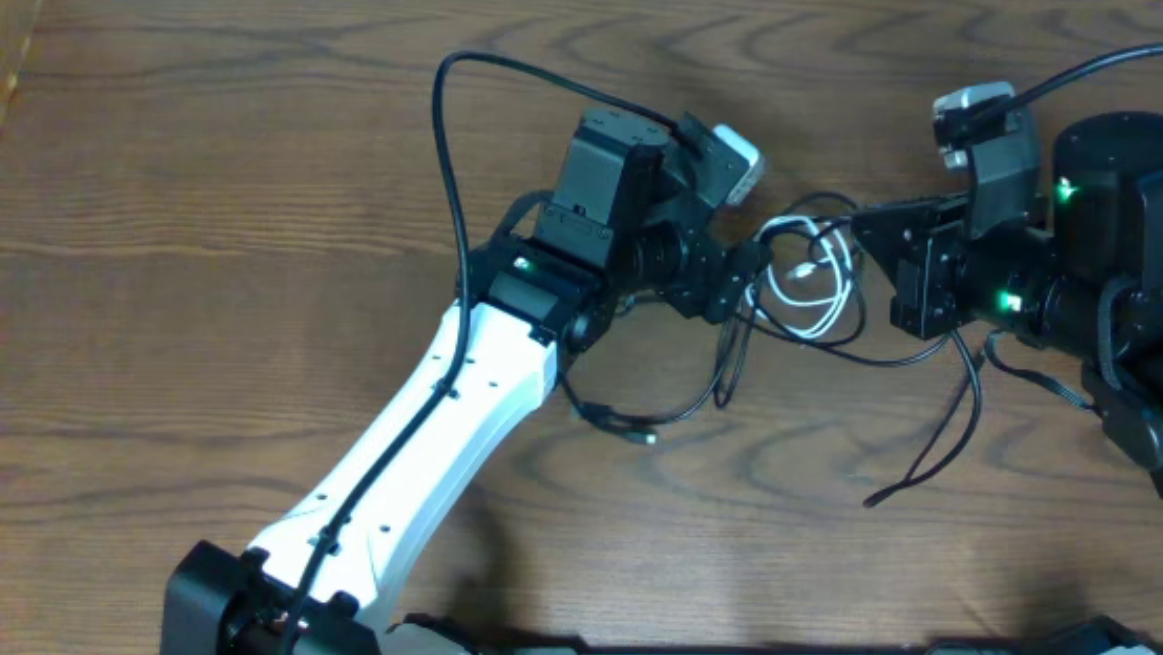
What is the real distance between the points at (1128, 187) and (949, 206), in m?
0.140
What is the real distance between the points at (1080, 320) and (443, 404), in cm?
31.9
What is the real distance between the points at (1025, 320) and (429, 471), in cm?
31.5
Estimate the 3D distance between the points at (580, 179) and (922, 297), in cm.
20.8
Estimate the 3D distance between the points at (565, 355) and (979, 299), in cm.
23.3
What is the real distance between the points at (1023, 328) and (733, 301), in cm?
23.6
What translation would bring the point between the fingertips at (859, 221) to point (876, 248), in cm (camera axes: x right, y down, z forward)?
0.7, 1.9, -1.8
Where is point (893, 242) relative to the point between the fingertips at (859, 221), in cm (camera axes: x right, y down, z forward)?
1.8, 1.5, -1.5
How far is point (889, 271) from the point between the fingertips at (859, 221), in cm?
4.6
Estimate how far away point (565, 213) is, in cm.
57.7
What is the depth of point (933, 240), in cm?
51.0
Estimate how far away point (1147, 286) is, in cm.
42.2
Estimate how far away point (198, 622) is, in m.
0.411
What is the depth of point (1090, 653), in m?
0.676
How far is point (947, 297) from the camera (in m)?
0.535
